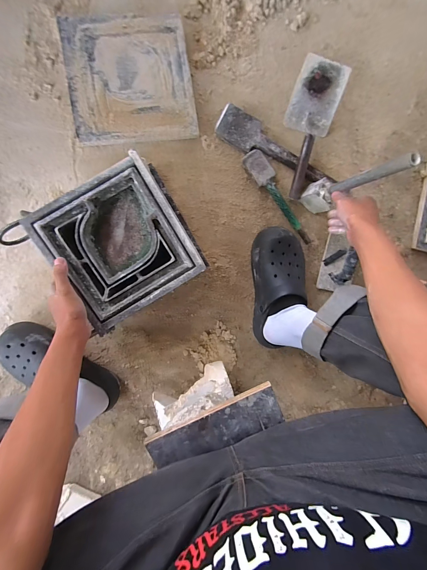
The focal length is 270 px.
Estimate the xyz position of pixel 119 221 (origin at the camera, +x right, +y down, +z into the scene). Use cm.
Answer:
(-17.0, -11.3, 47.9)

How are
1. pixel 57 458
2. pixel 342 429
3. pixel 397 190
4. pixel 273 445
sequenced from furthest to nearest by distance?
pixel 397 190 → pixel 273 445 → pixel 342 429 → pixel 57 458

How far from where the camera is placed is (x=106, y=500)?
352 mm

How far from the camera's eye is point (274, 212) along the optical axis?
0.625 meters

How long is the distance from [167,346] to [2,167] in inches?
20.95

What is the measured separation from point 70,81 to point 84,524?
0.744 meters

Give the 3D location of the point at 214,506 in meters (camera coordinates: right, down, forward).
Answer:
(0.002, 0.280, 0.337)

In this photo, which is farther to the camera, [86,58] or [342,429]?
[86,58]

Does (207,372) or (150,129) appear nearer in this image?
(150,129)

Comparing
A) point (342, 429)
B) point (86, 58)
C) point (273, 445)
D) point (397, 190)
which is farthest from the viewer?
point (397, 190)

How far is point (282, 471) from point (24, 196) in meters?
0.698

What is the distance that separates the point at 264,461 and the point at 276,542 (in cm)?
18.1

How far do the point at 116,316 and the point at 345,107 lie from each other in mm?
703

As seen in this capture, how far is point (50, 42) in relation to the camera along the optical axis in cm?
55.5

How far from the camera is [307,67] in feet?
1.825

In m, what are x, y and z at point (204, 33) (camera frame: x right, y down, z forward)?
(-0.021, -0.556, 0.589)

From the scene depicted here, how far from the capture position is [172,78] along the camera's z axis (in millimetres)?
562

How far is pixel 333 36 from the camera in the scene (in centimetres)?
62.2

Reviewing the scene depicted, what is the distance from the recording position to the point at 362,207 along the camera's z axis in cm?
45.6

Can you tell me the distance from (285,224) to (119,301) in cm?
41.0

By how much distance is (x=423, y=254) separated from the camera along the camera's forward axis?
2.265 feet

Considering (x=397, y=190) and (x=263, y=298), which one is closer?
(x=263, y=298)

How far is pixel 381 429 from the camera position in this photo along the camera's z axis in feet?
1.067
